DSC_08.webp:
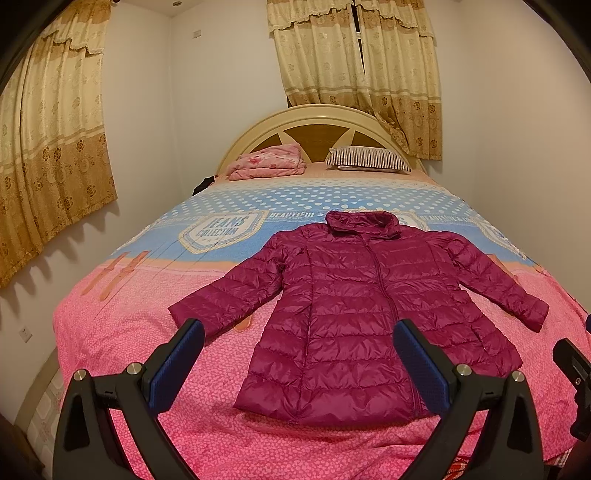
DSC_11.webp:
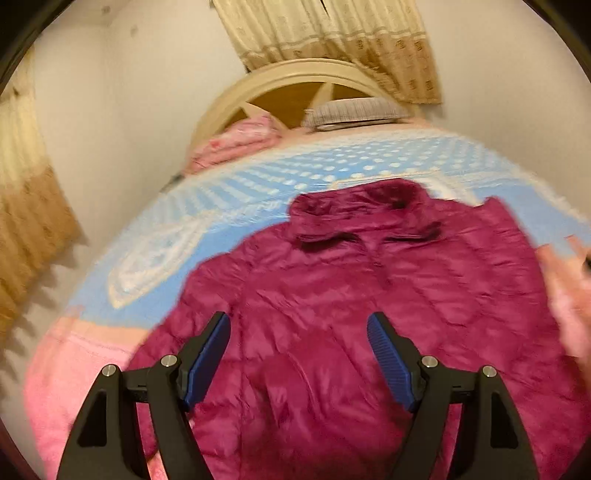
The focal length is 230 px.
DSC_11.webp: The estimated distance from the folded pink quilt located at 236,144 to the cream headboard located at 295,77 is 26.9 inches.
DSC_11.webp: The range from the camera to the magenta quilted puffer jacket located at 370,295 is 9.0 inches.
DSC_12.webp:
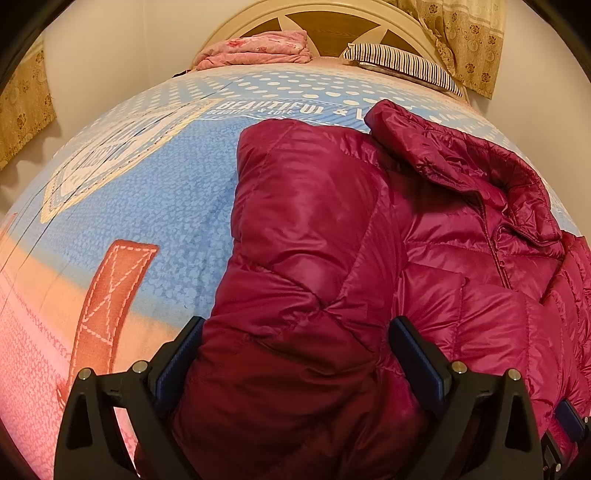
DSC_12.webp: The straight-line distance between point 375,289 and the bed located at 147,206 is 6.9 inches.
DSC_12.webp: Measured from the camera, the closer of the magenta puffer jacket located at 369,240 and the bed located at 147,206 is the magenta puffer jacket.
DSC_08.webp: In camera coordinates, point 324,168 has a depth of 65.6 inches.
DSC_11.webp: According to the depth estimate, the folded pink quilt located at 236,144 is 45.4 inches from the camera.
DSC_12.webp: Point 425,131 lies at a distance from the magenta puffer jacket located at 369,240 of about 8.0 inches.
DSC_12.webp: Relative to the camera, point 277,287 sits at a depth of 3.0 inches.
